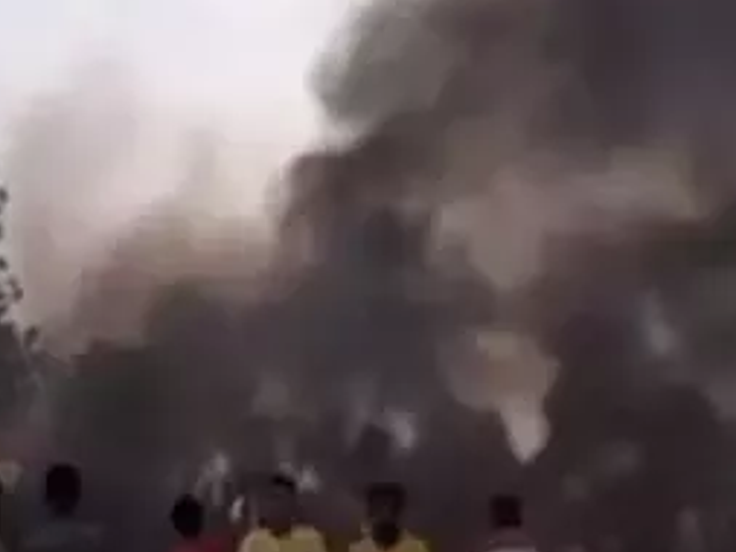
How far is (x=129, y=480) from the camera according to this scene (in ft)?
82.7

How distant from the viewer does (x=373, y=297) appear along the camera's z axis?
24307 millimetres

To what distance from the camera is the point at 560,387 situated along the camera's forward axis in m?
23.5

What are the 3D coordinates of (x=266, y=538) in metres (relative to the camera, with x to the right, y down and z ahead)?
(-0.48, 1.24, 12.30)

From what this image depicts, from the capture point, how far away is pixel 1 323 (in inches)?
1129

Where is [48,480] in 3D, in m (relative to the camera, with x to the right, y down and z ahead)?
(-1.39, 0.89, 11.30)

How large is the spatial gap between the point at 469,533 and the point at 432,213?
11.5ft

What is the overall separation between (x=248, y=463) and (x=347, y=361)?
4.51 ft

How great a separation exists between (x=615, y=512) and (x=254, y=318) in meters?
3.97

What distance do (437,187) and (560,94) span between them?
146cm

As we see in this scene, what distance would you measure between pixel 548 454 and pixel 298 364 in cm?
254

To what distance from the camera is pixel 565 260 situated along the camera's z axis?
24.0m

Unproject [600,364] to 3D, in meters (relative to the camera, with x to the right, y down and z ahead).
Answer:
(2.06, 0.79, 23.50)

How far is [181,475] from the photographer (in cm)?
2520

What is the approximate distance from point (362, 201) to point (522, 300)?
1.79 meters

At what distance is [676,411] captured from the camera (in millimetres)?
23547

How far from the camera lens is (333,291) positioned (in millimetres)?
24559

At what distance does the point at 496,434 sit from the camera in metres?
23.7
